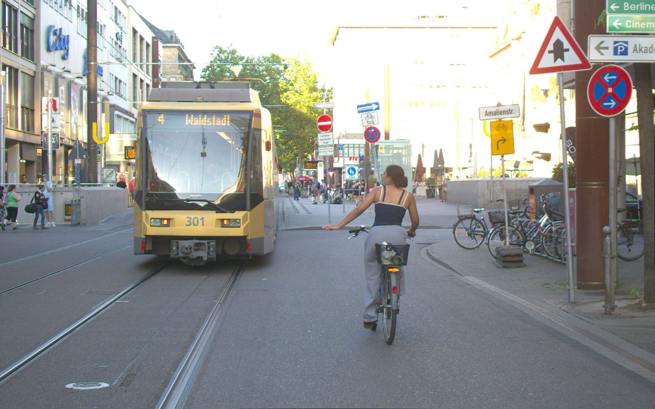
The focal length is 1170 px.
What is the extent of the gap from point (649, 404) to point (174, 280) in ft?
37.0

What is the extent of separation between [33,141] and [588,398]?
199 ft

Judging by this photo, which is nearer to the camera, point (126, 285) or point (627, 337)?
point (627, 337)

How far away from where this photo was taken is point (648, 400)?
854cm

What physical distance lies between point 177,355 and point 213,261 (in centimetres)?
865

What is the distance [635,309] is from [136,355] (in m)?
6.92

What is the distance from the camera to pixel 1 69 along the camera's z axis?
59205 millimetres

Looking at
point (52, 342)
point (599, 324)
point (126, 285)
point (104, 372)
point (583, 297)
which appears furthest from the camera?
point (126, 285)

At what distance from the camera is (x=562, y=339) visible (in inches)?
469

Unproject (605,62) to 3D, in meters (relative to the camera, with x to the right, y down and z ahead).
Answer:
(3.21, -1.57, 13.37)

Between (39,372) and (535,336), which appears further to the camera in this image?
(535,336)

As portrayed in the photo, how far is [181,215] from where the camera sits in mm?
19564

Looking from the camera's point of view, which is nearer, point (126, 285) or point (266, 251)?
point (126, 285)

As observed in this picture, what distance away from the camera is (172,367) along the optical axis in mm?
9868

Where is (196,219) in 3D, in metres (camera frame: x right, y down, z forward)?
(-2.15, 0.32, 19.48)

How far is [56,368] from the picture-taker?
32.1ft

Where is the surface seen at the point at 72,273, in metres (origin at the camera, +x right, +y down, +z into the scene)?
(-4.41, 1.26, 20.35)

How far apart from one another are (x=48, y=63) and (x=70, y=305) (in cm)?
5730

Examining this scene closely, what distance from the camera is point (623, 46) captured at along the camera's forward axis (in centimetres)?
1336

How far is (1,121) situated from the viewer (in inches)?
2279

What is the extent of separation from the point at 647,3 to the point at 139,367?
864 cm

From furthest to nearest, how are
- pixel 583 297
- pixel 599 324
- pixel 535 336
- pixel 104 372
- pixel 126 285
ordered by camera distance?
pixel 126 285, pixel 583 297, pixel 599 324, pixel 535 336, pixel 104 372

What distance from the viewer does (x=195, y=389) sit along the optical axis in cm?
882
